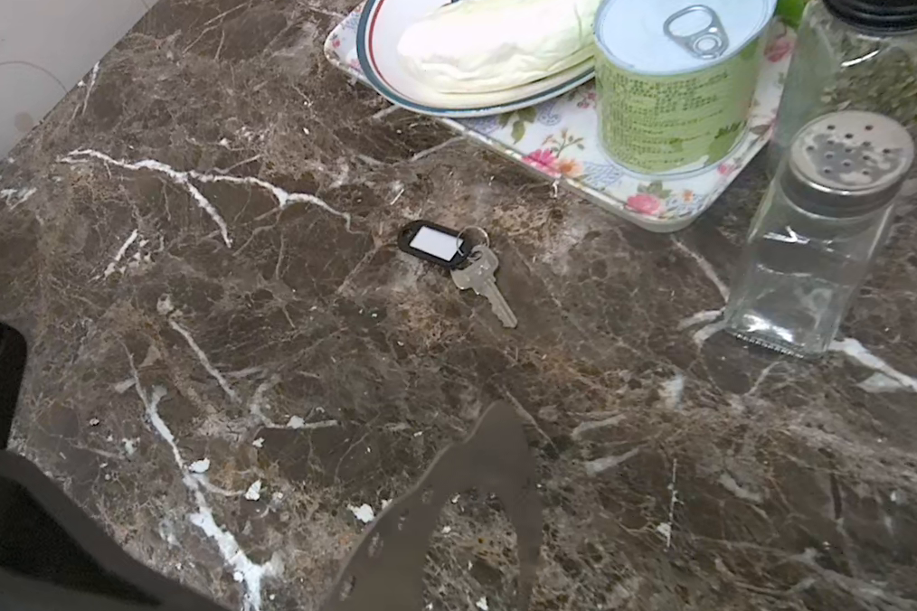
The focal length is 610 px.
Would a person facing the camera need to reach to their right to get the jar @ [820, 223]?
Answer:
no
Is a leftward sweep from the image centre the one that risks meeting the jar?
Answer:
no
